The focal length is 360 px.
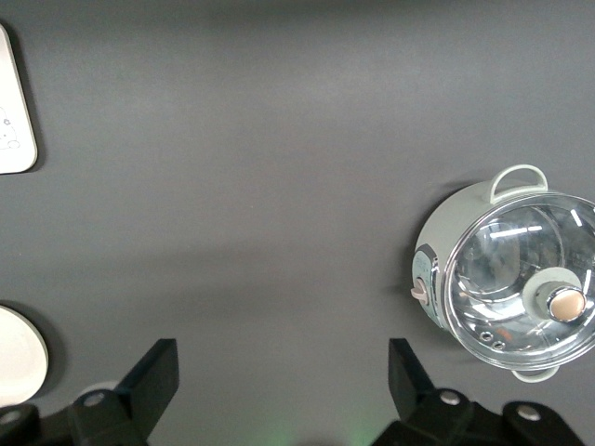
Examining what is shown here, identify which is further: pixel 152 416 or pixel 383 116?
pixel 383 116

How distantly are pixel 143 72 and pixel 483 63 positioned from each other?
1.619 ft

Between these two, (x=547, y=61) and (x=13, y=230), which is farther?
(x=13, y=230)

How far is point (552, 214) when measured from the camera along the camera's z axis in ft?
1.618

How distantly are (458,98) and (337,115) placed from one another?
0.588 feet

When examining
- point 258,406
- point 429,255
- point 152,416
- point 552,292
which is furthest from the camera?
point 258,406

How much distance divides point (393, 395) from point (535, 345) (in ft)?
1.490

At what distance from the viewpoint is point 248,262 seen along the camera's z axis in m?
0.587

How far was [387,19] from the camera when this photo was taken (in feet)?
1.648

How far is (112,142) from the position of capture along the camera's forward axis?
0.544 meters

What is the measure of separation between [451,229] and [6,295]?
2.362ft

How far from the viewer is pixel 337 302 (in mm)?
603

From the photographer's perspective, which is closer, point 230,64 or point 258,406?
point 230,64

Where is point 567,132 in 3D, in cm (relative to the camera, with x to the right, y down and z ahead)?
(40.3, -13.9, 53.7)

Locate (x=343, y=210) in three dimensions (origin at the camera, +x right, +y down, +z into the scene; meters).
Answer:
(0.068, -0.022, 0.566)

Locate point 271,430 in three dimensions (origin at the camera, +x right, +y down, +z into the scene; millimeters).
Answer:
(-54, 383, 663)

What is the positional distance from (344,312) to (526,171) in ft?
1.184

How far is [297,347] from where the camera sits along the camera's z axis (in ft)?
2.043

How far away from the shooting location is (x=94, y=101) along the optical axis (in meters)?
0.531

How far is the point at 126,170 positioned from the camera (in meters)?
0.553

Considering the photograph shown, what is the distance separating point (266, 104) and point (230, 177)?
0.123m

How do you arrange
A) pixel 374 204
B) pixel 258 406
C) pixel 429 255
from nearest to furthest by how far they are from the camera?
1. pixel 429 255
2. pixel 374 204
3. pixel 258 406

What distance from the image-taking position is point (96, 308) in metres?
0.608
